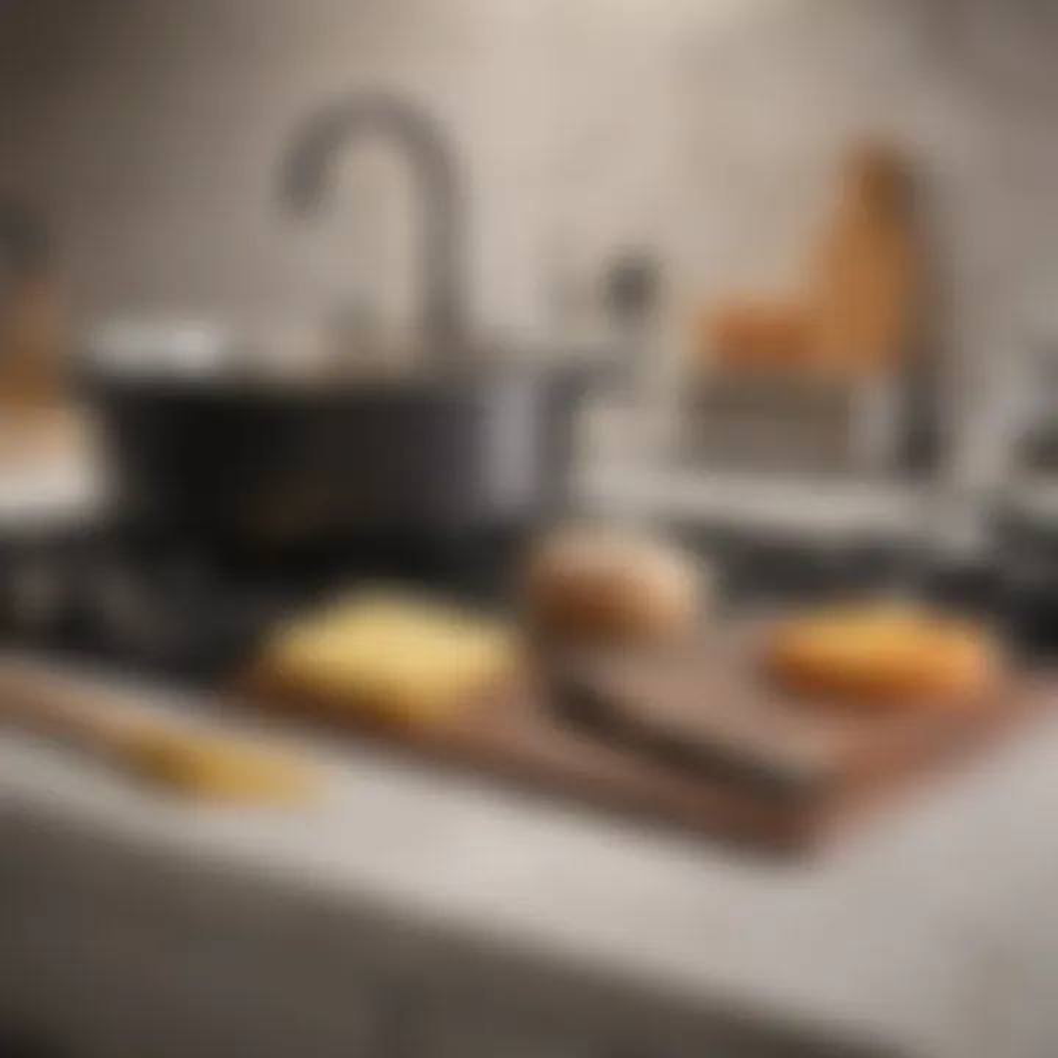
Roughly how long would you say the wooden cutting board seen at (695, 744) is? Answer in a sentence.
=> Measured along its longest side, the wooden cutting board seen at (695, 744) is about 0.38 meters.
Find the depth of the wooden cutting board seen at (695, 744). Answer in a sentence.
=> The depth of the wooden cutting board seen at (695, 744) is 1.41 meters.
What's the actual width across the black cooking pot seen at (351, 422)? Answer in a sentence.
=> Measured across, the black cooking pot seen at (351, 422) comes to 0.28 meters.
